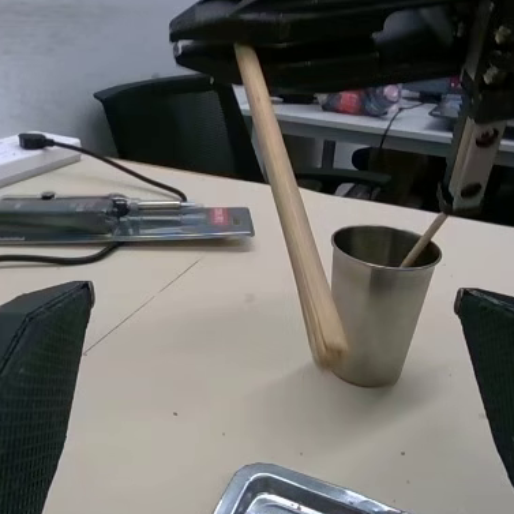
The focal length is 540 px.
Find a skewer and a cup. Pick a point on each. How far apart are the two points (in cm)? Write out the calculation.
Skewer: pixel (292, 207), depth ≈ 11.9 cm
Cup: pixel (382, 304), depth ≈ 30.8 cm
Gap across the image ≈ 7.9 cm
Depth gap = 30.8 − 11.9 = 18.9 cm
Total distance = √(gap across the image² + depth gap²) = √(7.9² + 18.9²) = 20.5 cm
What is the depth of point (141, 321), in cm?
38.6
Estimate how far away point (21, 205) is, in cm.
51.2
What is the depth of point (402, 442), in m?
0.29
